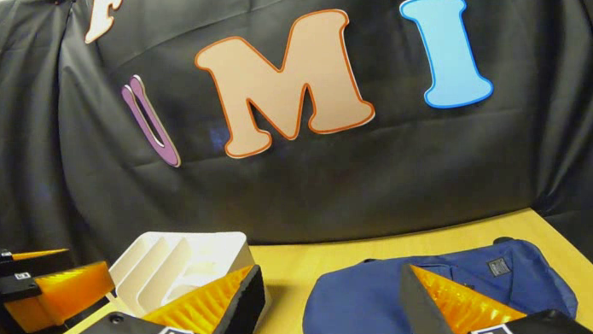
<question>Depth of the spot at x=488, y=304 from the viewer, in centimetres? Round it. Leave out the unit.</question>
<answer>8</answer>
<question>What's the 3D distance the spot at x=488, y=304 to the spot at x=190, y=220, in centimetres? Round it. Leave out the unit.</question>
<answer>80</answer>
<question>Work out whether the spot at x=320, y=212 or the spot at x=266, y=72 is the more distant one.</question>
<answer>spot at x=320, y=212</answer>
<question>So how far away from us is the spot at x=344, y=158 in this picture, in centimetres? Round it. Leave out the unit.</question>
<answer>58</answer>
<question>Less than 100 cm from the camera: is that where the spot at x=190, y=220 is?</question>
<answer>yes</answer>
